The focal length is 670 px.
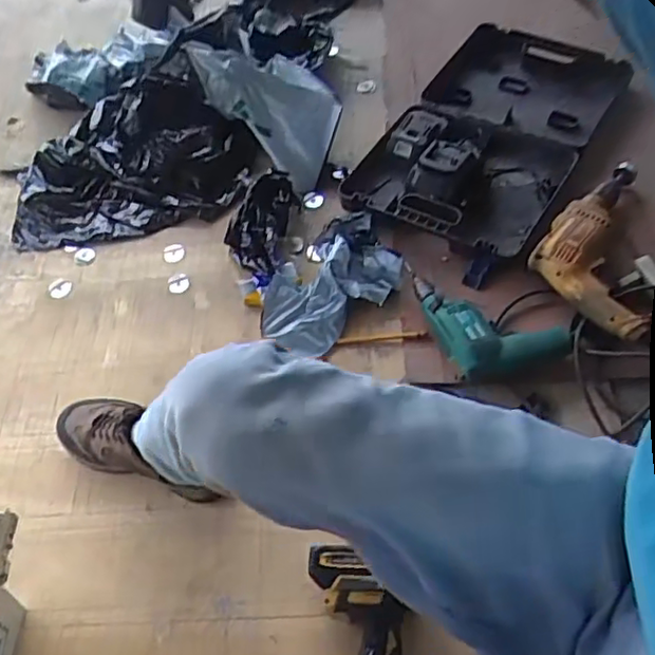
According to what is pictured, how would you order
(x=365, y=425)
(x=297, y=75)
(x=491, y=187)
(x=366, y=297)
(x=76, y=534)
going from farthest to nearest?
(x=297, y=75) > (x=491, y=187) > (x=366, y=297) > (x=76, y=534) > (x=365, y=425)

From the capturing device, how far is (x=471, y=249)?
3.378ft

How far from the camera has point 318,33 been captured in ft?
4.575

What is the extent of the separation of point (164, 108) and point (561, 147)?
0.695 m

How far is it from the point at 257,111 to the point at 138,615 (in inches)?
30.51

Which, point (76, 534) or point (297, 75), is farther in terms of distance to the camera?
point (297, 75)

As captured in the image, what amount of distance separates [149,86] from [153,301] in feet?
1.337

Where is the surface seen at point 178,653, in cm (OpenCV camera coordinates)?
(-17.0, 37.1, 76.6)

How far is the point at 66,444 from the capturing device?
0.905 meters

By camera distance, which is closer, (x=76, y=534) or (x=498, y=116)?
(x=76, y=534)

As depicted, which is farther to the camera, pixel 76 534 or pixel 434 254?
pixel 434 254

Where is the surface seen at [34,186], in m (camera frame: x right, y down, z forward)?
(-0.523, -0.252, 1.202)

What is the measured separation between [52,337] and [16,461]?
0.684 feet

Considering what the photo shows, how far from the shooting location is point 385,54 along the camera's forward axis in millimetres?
1359

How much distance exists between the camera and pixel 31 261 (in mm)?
1155

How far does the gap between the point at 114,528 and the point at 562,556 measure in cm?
60.5

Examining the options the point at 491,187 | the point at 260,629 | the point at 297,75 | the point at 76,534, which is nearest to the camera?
the point at 260,629

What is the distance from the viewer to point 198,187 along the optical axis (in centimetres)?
118.4

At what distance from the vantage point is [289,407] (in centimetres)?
43.8

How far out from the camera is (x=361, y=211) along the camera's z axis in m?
1.046

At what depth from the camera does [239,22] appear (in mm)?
1377

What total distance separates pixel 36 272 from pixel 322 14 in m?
0.815

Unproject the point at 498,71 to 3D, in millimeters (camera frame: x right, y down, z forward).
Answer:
(325, -488, 1284)
